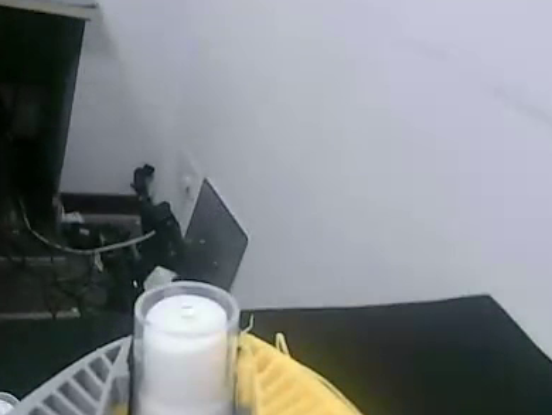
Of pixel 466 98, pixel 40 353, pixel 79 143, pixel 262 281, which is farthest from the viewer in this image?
pixel 79 143

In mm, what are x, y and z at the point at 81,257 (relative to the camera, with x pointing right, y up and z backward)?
(-573, -146, -1854)

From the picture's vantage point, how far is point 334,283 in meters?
1.144

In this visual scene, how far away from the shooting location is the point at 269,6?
1.339 m

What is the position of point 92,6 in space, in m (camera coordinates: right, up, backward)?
(-0.452, 0.496, -1.580)

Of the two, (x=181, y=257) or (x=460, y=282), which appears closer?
(x=460, y=282)

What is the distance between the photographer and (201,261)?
5.389 feet

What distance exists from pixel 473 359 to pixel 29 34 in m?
1.366

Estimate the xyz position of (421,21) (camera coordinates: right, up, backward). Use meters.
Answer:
(0.209, 0.269, -0.976)

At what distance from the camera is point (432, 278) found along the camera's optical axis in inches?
37.31

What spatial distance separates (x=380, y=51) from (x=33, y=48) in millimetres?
1001

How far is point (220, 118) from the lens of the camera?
154.1cm

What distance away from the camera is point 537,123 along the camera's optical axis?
2.654 ft

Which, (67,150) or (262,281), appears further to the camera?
(67,150)

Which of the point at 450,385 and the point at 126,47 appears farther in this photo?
the point at 126,47

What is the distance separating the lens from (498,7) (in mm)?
860

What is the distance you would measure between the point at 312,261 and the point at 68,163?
97.3 centimetres

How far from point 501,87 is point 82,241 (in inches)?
53.51

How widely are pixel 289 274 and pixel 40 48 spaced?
0.921 metres

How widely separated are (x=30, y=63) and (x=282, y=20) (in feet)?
2.452

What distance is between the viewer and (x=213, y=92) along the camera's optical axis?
157.4cm

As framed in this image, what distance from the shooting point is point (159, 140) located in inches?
74.51

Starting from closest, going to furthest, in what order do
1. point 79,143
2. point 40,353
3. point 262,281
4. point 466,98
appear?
1. point 40,353
2. point 466,98
3. point 262,281
4. point 79,143
